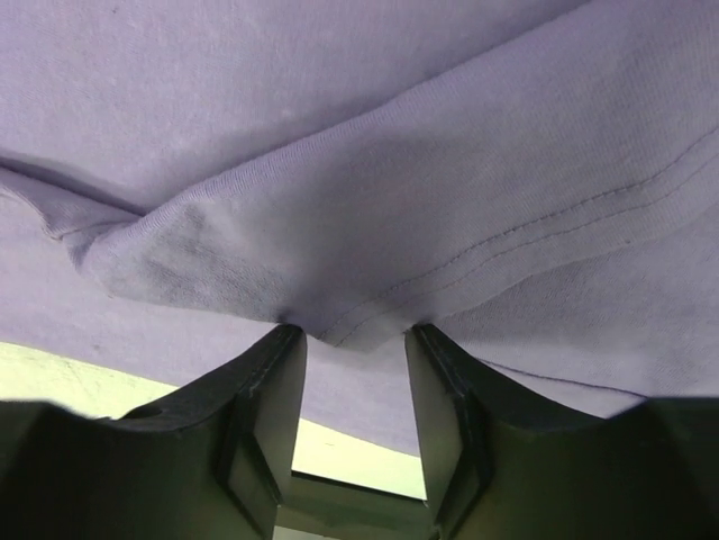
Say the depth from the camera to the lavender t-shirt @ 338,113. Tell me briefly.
10.1 cm or so.

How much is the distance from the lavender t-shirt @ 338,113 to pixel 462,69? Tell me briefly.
roughly 2.9 cm

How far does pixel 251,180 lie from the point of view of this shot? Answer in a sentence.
I'd estimate 11.0 cm.

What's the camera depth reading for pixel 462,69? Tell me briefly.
Estimated at 8.6 cm.

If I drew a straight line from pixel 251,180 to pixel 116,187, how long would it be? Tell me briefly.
4.8 cm

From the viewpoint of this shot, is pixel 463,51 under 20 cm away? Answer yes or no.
yes

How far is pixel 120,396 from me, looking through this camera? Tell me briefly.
About 24.4 cm.

